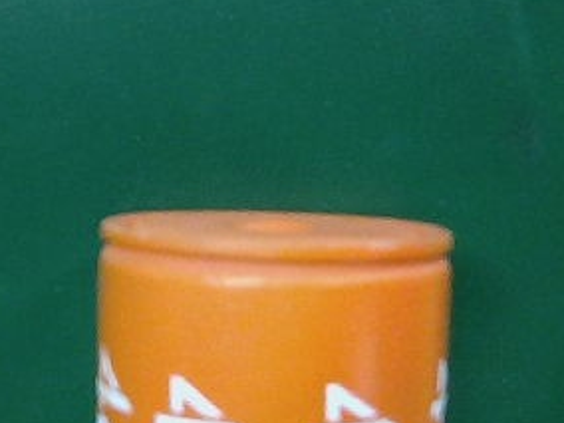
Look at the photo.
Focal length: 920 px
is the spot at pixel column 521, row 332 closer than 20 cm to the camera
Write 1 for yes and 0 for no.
1
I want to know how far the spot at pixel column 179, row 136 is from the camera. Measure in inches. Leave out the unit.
5.4
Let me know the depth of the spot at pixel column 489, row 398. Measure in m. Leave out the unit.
0.146
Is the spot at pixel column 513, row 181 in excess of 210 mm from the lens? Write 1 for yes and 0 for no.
0
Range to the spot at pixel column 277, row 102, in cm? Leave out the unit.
13.9
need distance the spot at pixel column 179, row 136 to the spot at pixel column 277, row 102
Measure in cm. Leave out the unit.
1.5
